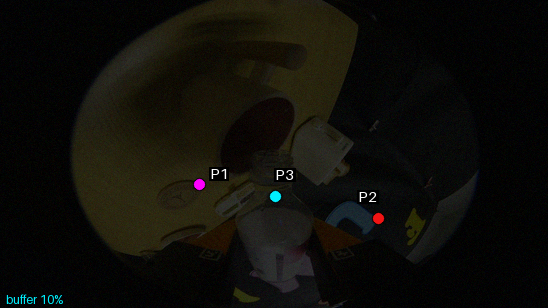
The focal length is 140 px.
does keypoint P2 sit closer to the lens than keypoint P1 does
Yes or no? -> No
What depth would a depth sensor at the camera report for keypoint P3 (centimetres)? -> 9.4 centimeters
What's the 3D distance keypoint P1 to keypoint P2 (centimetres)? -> 89.1 centimeters
